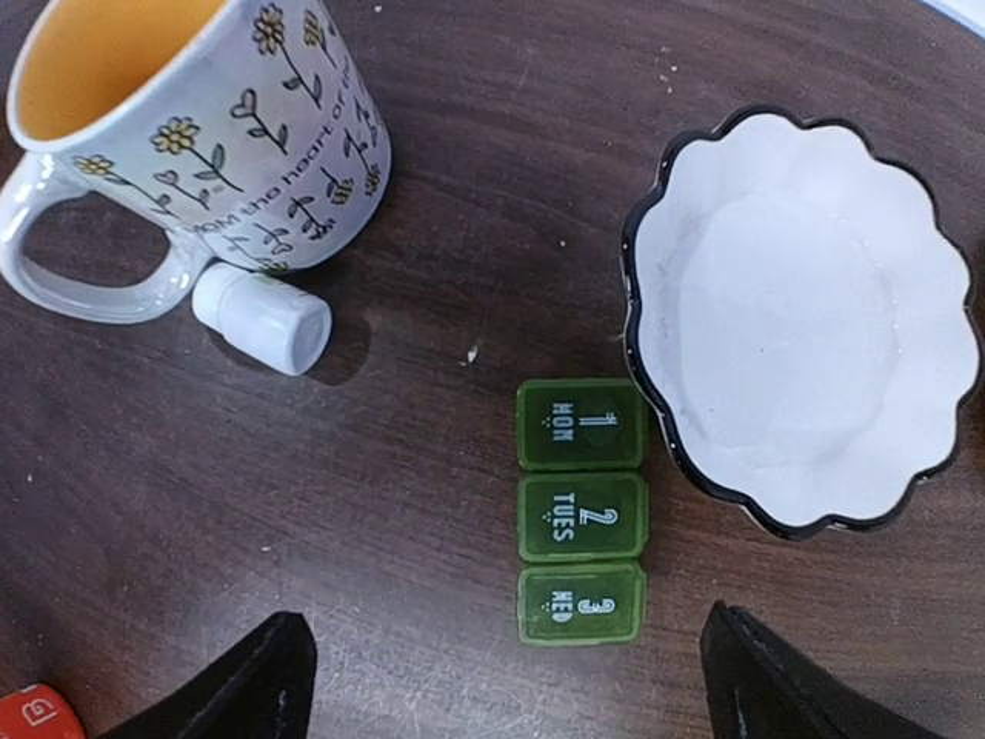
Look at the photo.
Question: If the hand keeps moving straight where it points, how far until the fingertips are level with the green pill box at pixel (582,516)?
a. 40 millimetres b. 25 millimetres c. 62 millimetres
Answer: c. 62 millimetres

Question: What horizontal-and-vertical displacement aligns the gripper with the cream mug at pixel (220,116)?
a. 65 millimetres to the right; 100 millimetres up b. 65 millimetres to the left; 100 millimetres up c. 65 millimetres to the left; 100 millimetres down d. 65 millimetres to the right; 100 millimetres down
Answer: b. 65 millimetres to the left; 100 millimetres up

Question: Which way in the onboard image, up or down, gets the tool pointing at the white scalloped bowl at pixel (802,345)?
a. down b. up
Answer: b. up

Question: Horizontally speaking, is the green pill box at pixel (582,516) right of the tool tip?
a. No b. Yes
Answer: b. Yes

